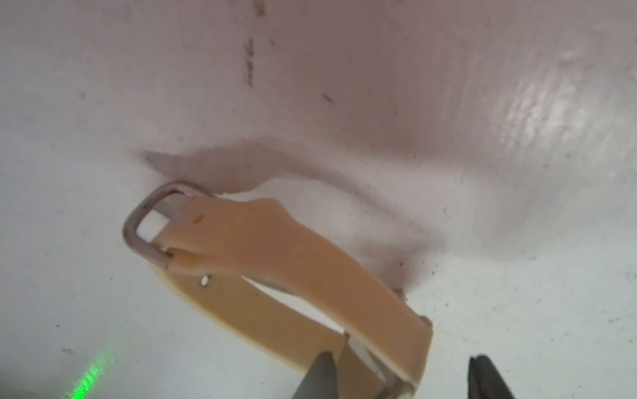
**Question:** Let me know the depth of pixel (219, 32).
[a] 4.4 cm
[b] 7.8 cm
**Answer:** b

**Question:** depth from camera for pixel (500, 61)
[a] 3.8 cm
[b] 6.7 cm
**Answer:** b

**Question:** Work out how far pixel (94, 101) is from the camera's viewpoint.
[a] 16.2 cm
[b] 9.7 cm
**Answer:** b

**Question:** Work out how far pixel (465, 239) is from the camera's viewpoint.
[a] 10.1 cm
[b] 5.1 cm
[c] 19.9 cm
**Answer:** a

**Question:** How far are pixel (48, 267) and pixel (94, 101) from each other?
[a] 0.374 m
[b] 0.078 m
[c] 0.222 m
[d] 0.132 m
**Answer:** b

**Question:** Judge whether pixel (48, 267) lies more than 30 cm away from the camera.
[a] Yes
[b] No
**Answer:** b

